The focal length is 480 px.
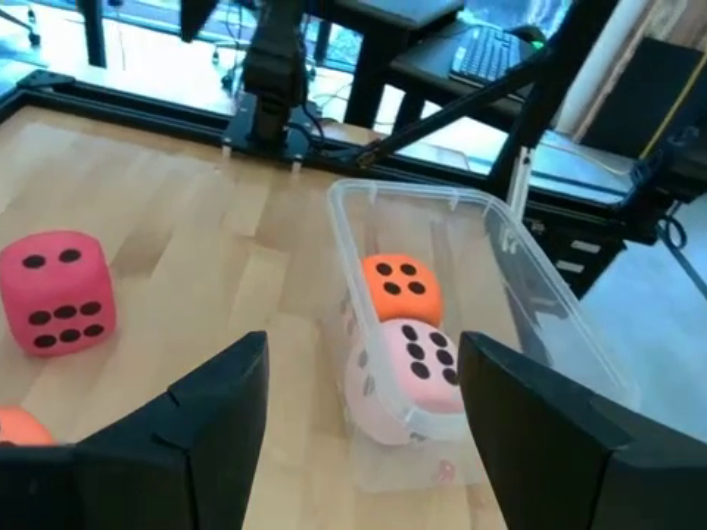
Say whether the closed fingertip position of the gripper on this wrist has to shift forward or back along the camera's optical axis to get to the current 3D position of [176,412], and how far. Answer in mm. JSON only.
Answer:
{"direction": "back", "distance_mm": 44}

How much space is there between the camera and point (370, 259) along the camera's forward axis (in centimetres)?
49.1

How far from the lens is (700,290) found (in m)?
2.285

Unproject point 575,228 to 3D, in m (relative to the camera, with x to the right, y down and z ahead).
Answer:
(0.352, -0.058, 0.792)

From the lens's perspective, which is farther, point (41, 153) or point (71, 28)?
point (71, 28)

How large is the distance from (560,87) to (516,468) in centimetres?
77.3

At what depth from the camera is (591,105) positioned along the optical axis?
11.605 ft

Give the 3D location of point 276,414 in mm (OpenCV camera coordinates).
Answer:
(-71, 136, 428)

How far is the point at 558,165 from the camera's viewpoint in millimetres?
3201

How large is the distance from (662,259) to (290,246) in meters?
2.385

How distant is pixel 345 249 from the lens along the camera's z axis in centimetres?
39.3

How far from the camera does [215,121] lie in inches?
31.26

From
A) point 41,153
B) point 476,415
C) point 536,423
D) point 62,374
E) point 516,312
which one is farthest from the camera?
point 41,153

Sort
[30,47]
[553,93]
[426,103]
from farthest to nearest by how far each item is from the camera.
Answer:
[30,47], [426,103], [553,93]

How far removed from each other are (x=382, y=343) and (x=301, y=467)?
0.151 meters

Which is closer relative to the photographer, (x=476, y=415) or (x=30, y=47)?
(x=476, y=415)

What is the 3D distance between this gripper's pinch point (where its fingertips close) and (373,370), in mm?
217

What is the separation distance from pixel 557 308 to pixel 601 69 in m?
3.642

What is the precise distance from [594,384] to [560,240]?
47.7 cm

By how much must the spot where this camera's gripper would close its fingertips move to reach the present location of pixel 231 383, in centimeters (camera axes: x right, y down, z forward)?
(-2.1, -0.1, -3.3)

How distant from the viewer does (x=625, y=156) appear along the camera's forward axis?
3677 millimetres

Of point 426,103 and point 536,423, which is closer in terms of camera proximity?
point 536,423

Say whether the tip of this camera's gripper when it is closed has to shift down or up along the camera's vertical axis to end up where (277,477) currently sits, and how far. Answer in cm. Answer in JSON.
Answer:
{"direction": "down", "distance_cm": 15.5}

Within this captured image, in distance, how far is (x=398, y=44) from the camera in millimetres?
1216

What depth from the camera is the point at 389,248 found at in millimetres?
530

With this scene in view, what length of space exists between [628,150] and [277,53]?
12.184 feet

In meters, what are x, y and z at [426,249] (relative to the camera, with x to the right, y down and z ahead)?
(0.082, -0.018, 0.555)
